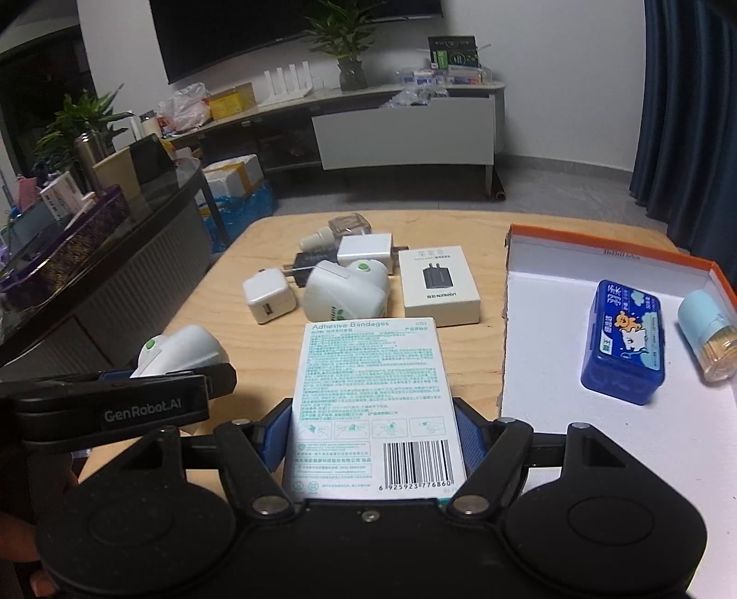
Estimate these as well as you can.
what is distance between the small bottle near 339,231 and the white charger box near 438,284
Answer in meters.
~0.131 m

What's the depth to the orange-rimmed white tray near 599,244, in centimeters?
~23.8 cm

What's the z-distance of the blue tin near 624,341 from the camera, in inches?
~6.9 in

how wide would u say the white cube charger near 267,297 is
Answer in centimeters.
~4.0 cm

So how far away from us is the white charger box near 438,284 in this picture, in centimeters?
~25.5 cm

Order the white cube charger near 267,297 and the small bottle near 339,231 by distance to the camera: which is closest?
the white cube charger

